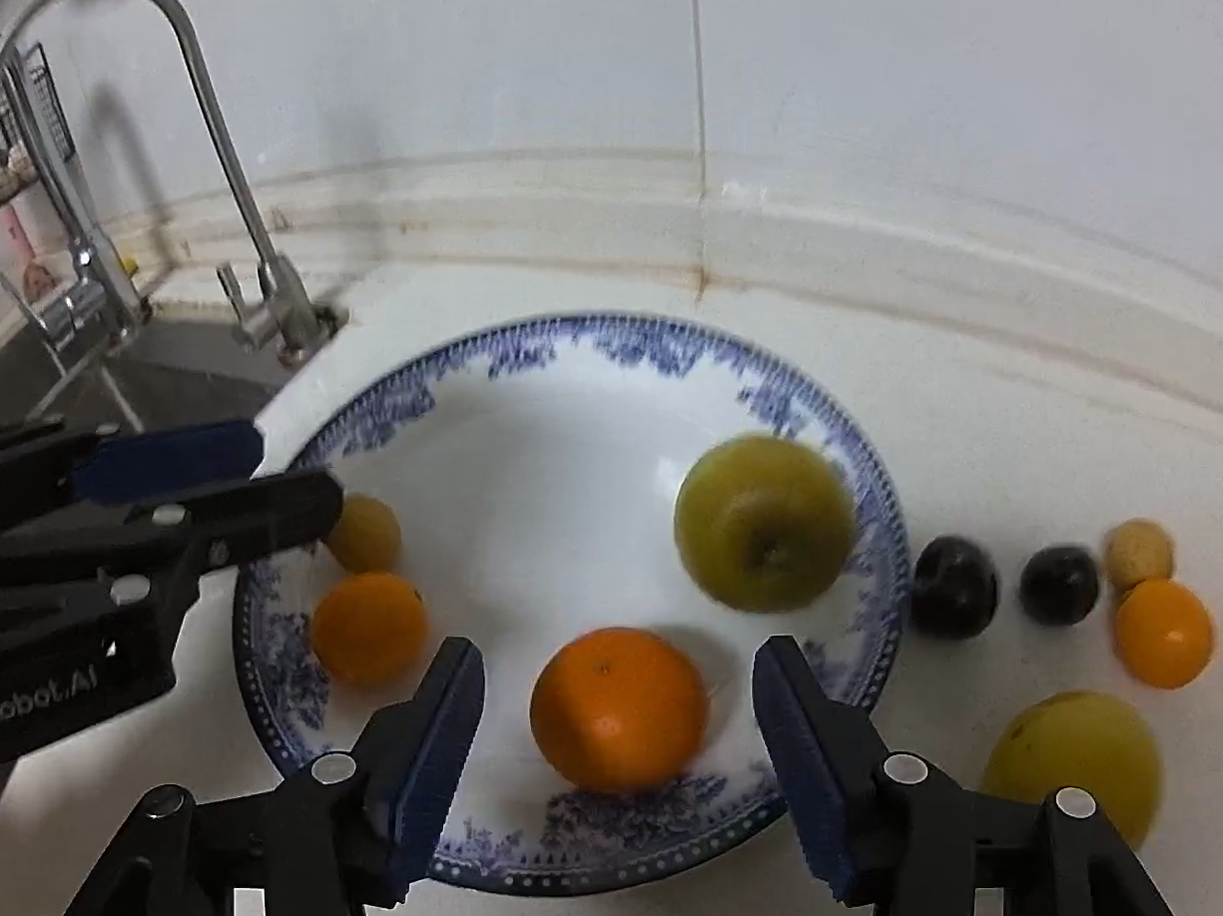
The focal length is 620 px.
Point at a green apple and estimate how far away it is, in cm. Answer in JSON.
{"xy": [765, 522], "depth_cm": 14.8}
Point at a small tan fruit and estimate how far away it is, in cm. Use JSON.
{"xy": [1139, 552], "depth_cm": 14.8}
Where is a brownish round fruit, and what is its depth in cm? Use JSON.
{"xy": [365, 532], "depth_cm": 18.5}
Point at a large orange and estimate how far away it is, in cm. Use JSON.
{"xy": [620, 706], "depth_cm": 11.9}
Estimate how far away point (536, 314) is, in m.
0.295
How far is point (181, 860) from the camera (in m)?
0.050
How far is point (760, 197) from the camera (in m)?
0.266
